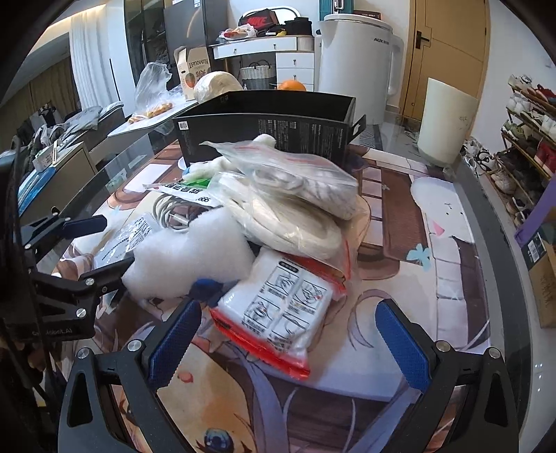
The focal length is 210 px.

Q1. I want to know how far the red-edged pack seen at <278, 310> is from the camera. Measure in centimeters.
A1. about 10.3 cm

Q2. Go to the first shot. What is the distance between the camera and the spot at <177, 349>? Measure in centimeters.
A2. about 7.6 cm

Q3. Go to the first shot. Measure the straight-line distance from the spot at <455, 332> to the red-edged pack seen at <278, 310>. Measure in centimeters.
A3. about 12.7 cm

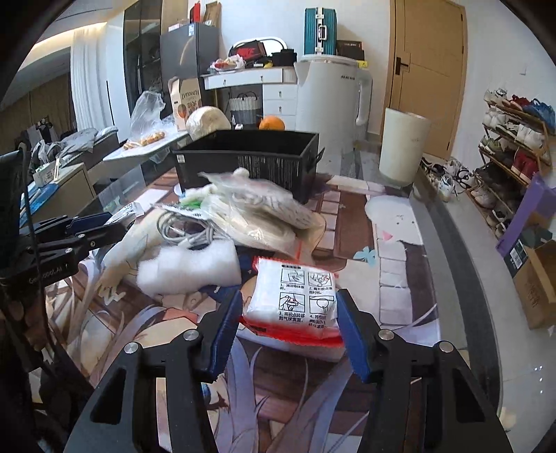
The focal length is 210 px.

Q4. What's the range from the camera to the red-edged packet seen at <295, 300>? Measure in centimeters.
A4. about 11.1 cm

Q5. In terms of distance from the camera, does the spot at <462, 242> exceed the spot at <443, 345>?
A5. yes

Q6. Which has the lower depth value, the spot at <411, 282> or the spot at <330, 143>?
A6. the spot at <411, 282>

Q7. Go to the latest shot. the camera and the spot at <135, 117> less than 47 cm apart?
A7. no

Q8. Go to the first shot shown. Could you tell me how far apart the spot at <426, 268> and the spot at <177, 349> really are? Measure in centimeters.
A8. about 17.4 cm

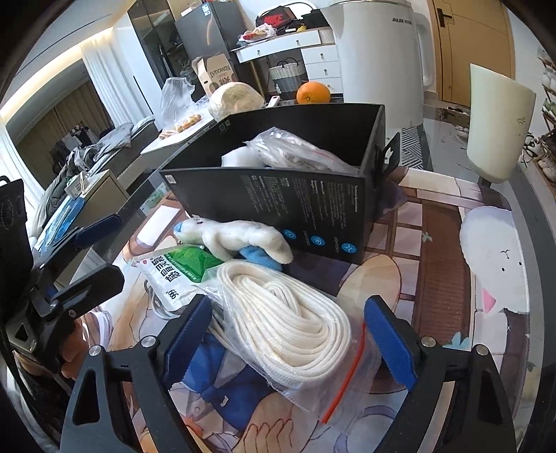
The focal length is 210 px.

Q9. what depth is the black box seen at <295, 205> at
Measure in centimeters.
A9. about 12.3 cm

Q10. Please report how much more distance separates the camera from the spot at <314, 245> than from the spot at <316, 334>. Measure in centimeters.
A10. about 5.2 cm

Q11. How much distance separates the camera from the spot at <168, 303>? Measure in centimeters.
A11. about 11.1 cm

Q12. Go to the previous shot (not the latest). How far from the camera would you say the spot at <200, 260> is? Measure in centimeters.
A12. about 15.5 cm

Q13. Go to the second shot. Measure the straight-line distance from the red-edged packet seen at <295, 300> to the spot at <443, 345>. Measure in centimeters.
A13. about 7.7 cm

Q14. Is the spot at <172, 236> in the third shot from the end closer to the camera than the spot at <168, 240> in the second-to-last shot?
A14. yes

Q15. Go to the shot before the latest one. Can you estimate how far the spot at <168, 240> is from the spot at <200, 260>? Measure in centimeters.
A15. about 7.3 cm

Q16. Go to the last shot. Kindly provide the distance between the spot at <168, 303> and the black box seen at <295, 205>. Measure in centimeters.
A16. about 9.7 cm

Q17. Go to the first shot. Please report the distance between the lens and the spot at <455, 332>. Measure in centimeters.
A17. about 10.7 cm

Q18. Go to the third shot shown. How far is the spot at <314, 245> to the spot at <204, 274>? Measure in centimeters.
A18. about 7.7 cm

